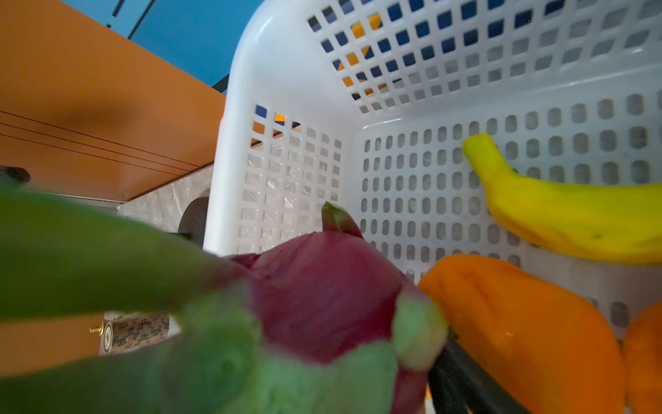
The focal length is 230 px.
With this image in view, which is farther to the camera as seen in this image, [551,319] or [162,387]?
[551,319]

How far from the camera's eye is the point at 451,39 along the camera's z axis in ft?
0.412

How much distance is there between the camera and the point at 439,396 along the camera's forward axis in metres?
0.079

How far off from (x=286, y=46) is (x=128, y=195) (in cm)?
59.5

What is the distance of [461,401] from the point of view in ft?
0.226

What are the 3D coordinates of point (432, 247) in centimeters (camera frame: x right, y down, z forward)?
(7.5, 3.0, 15.8)

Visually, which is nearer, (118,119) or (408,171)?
(408,171)

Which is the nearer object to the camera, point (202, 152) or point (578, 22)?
point (578, 22)

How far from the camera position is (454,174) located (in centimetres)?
15.6

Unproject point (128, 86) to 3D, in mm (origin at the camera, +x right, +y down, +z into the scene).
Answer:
(-179, -99, 214)

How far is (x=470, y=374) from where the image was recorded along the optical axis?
0.215ft

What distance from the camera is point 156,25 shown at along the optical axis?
160 millimetres

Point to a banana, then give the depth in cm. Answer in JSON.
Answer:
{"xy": [559, 215], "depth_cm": 10.2}

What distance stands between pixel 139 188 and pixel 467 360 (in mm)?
613

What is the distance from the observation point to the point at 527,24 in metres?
0.112

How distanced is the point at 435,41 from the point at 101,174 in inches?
21.70

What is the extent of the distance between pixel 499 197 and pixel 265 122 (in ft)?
0.462

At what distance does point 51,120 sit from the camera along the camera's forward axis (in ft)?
0.853
